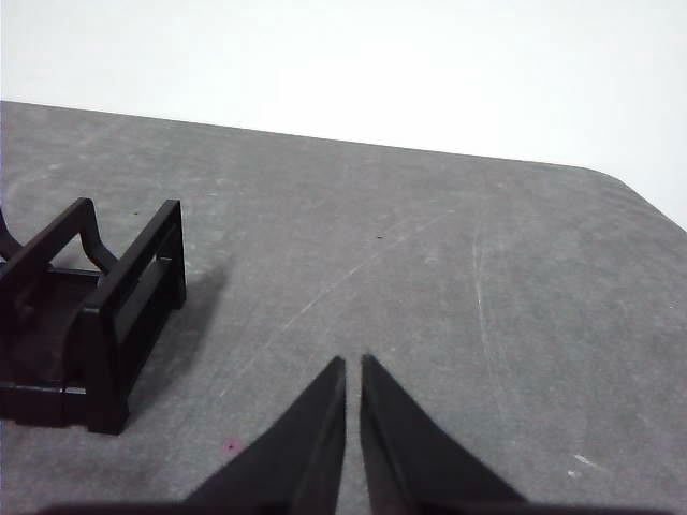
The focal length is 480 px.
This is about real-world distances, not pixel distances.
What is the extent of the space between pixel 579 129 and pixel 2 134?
75.6cm

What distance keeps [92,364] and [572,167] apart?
71.8 cm

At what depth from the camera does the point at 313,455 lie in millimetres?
78

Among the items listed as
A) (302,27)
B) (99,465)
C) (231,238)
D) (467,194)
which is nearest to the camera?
(99,465)

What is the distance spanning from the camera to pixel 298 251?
1.394ft

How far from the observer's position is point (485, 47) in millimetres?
655

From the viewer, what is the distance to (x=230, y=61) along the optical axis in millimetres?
656

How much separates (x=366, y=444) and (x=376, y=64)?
2.070ft

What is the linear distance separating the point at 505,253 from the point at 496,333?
5.23 inches

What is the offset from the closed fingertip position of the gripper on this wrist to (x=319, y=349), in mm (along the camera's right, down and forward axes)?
(-23, 32, 197)

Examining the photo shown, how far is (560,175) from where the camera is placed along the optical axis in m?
0.712

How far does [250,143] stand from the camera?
655 mm

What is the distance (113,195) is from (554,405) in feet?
1.379

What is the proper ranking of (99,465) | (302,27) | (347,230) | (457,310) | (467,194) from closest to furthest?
(99,465)
(457,310)
(347,230)
(467,194)
(302,27)

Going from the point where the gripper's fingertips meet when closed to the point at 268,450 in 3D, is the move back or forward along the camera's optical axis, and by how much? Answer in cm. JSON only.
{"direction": "back", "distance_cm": 4.4}

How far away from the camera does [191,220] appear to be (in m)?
0.448

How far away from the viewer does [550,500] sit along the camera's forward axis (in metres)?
0.246

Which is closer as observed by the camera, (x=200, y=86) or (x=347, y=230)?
(x=347, y=230)

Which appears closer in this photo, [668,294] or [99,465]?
[99,465]

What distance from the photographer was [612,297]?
426mm

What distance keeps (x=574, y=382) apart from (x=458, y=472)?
0.954ft

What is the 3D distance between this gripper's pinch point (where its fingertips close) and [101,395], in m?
0.171

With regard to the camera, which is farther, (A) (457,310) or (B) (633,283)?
(B) (633,283)

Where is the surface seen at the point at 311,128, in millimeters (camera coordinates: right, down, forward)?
(-58, -186, 703)

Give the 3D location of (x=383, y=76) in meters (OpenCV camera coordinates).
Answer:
(0.044, -0.248, 0.670)

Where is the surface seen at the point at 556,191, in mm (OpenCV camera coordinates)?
(273, -86, 648)

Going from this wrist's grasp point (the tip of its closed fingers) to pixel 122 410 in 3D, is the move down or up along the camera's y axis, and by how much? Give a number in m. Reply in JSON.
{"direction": "down", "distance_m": 0.049}
